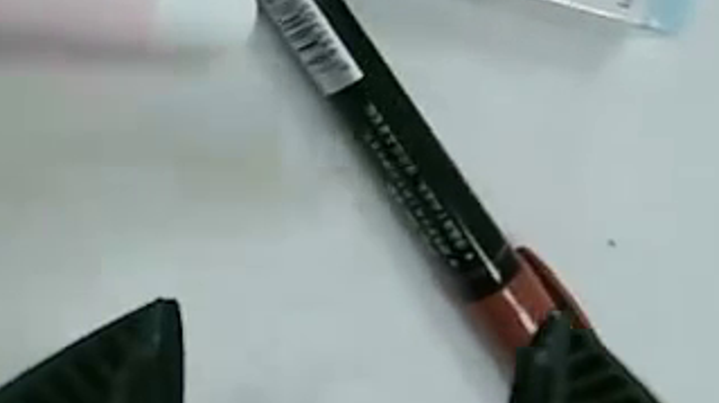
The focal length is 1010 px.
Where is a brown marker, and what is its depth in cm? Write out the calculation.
Position in the image: (503, 289)
Edge pixels: (298, 54), (353, 15)
Span in the image = sqrt((353 - 298)**2 + (54 - 15)**2) = 67 px
Actual span ~ 1.1 cm
Distance from the camera = focal length * actual span / span in the image = 1010 * 1.1 / 67 = 16.6 cm
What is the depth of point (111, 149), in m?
0.167
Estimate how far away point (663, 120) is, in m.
0.191
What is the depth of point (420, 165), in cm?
17.6
